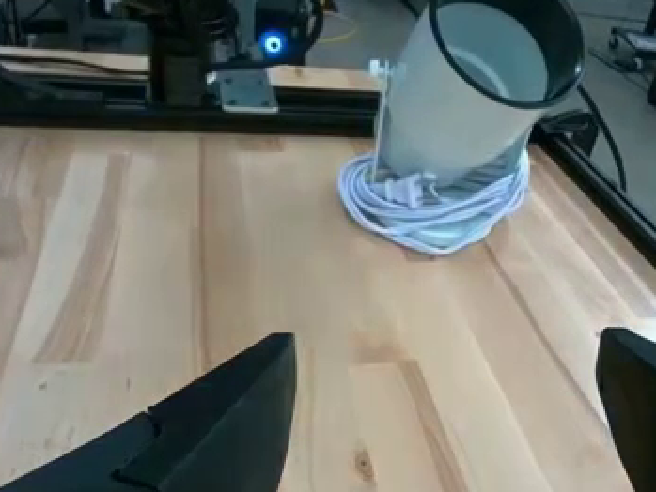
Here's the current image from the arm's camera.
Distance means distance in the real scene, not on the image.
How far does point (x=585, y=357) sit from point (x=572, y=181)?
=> Approximately 25.6 cm
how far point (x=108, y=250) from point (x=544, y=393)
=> Approximately 29.3 cm
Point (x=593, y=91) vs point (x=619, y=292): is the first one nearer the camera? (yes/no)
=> No
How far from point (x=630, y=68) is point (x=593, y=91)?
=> Approximately 50.1 cm
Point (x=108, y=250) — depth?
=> Approximately 42.2 cm
